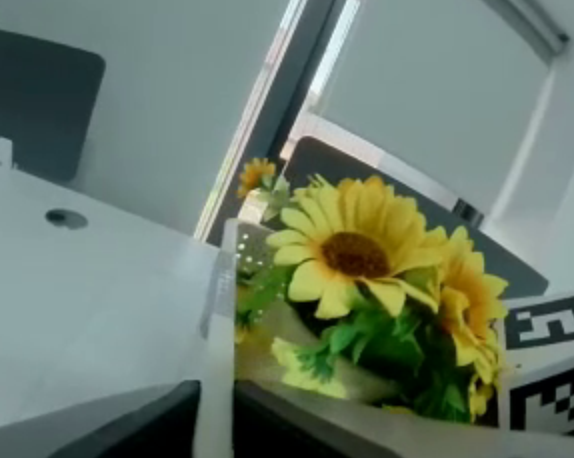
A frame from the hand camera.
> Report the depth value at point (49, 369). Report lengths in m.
0.170 m.
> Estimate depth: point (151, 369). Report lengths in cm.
23.1 cm.
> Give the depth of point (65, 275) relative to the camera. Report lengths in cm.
27.2 cm.
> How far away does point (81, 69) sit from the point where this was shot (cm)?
39.3 cm.
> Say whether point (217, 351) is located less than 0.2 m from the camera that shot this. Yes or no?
Yes.
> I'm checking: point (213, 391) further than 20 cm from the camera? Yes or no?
No.
